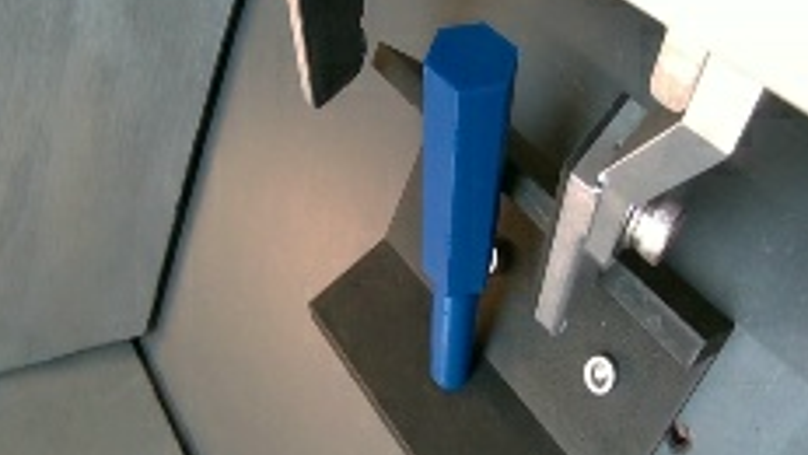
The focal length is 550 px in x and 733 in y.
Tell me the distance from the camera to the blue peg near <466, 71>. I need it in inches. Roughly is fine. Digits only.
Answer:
5
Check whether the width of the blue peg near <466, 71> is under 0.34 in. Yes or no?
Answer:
No
